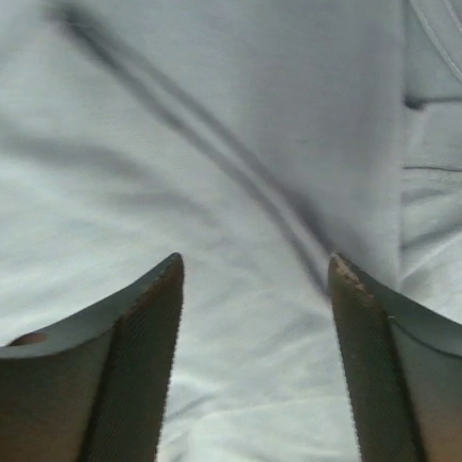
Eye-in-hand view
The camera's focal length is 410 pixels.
Q: How far should you strafe to line up with the grey cloth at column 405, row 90, in centimeters?
A: Right 5.3cm.
Q: After a 7cm push forward along its pointing axis, is the end effector still shy of the grey cloth?
A: No.
